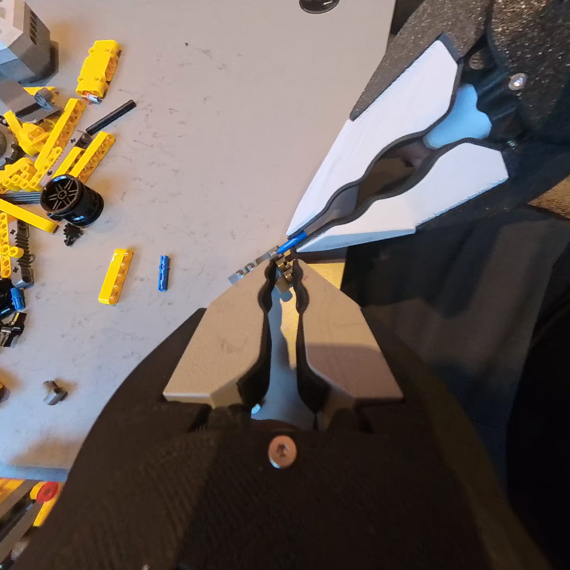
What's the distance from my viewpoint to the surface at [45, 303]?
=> around 172 millimeters
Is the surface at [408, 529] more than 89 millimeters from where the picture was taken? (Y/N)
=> N
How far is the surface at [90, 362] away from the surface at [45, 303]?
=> around 60 millimeters
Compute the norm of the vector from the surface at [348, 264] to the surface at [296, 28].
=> around 208 millimeters
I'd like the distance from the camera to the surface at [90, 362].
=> around 158 millimeters
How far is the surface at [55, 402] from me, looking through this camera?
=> around 150 millimeters
